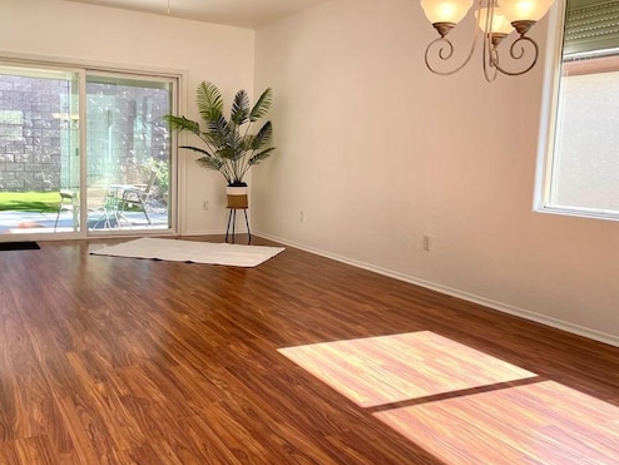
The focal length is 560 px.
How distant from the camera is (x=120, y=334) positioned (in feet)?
10.6

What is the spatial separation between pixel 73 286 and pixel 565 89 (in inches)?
152

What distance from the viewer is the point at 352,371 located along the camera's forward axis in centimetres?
287

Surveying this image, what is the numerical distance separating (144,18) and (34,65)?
1431 mm

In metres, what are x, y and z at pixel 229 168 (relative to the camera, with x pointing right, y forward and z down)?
(-1.07, 7.42, -0.86)

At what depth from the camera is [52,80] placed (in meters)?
6.38

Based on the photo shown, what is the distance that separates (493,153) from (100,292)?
312 cm

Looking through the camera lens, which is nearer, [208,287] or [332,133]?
[208,287]

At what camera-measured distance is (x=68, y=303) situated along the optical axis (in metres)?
3.79

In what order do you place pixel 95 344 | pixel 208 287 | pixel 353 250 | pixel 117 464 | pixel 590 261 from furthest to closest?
1. pixel 353 250
2. pixel 208 287
3. pixel 590 261
4. pixel 95 344
5. pixel 117 464

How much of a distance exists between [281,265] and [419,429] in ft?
11.1

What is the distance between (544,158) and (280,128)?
3745 millimetres

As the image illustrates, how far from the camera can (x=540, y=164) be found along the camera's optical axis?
155 inches

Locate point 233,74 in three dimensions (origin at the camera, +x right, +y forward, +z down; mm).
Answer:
(-1021, 7430, -2120)

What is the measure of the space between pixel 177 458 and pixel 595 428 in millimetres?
1690

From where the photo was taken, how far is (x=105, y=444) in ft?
6.60

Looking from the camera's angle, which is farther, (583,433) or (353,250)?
(353,250)

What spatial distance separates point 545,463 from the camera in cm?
207

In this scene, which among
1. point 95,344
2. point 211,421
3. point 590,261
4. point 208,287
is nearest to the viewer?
point 211,421

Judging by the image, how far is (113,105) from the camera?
6.76 m

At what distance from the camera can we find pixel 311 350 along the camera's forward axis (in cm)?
315

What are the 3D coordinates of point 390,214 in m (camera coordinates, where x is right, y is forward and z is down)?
(0.75, 5.23, -0.16)

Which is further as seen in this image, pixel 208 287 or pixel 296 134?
pixel 296 134
